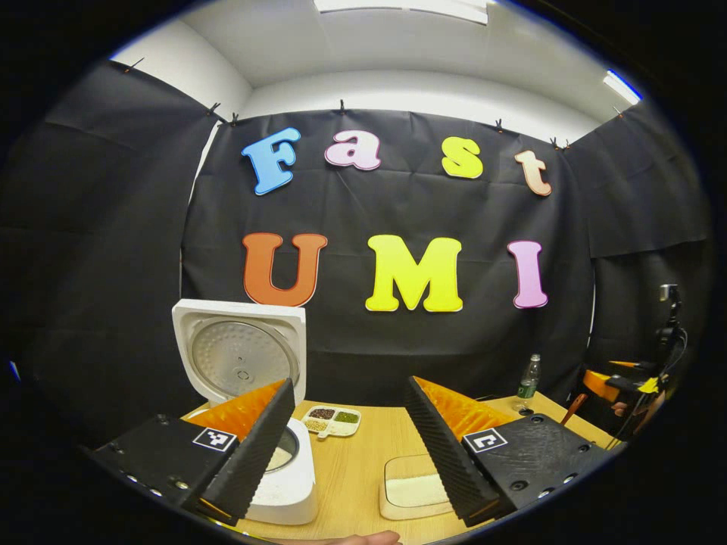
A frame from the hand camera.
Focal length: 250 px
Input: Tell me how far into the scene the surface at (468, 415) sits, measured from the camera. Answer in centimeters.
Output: Around 8.8 centimeters.
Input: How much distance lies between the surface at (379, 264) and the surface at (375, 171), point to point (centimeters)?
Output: I'd say 38.6 centimeters.
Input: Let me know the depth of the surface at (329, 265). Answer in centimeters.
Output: I'd say 77.6 centimeters.
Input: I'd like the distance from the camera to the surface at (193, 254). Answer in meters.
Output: It's roughly 0.718 meters from the lens.
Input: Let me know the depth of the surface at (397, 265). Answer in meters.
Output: Estimated at 0.774 meters.
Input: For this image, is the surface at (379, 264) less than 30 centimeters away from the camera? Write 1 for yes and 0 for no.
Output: 0
